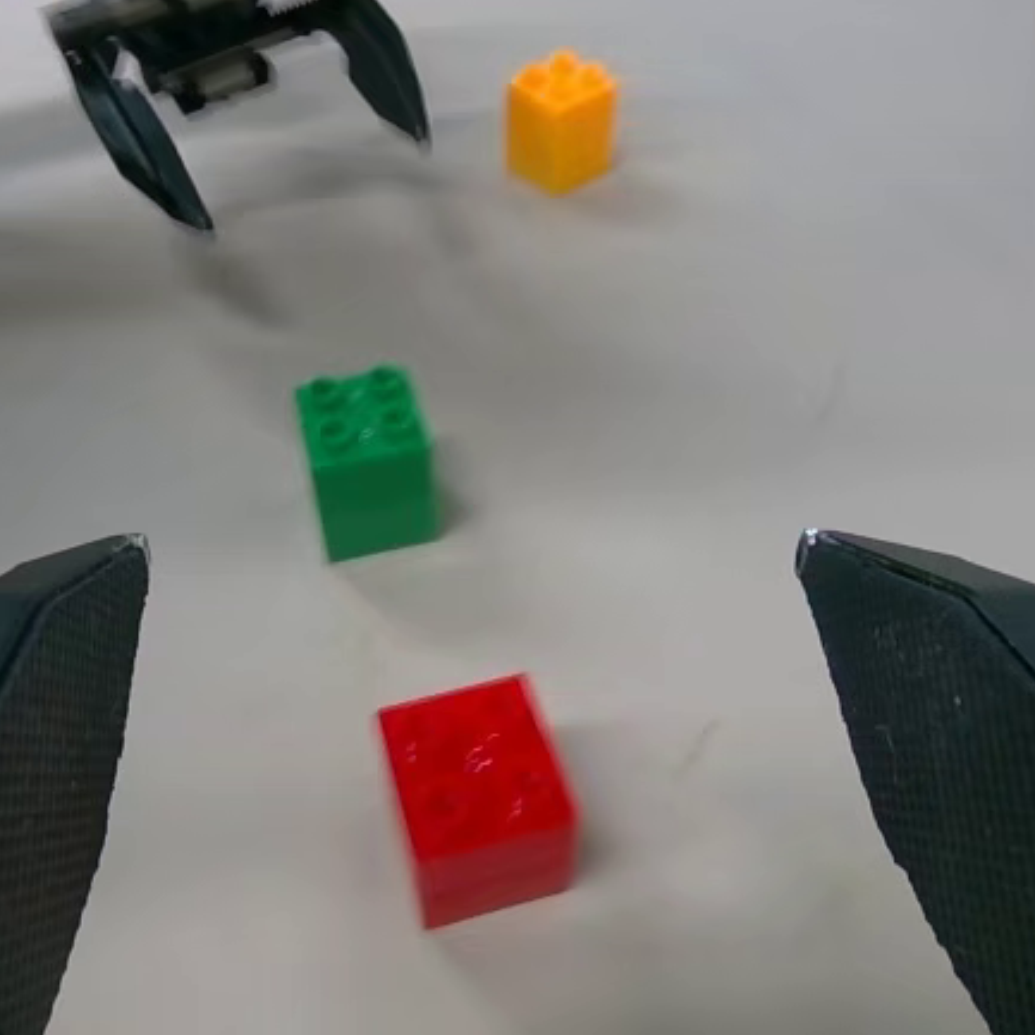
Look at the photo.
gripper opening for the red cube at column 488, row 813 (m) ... 0.030
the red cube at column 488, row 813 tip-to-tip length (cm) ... 4.3
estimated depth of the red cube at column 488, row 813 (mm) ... 167
